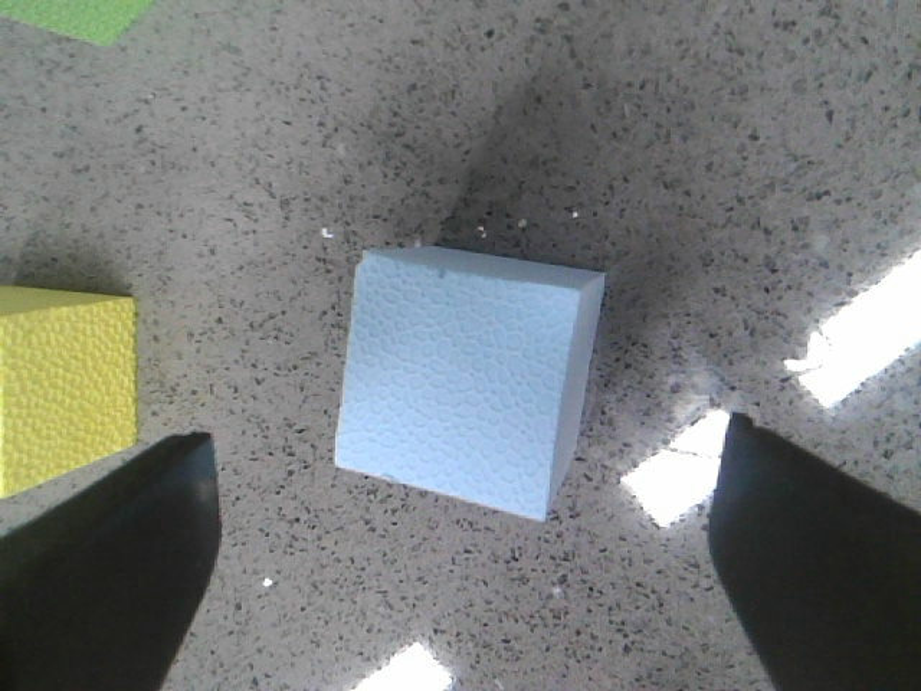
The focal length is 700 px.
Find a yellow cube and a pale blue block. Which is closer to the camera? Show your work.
Yellow cube: at (65, 380), depth ≈ 24.7 cm
Pale blue block: at (461, 377), depth ≈ 17.8 cm
Depths: 17.8 < 24.7
Closer: pale blue block
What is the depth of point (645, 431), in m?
0.226
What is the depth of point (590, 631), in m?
0.239
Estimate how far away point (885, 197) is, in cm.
20.0
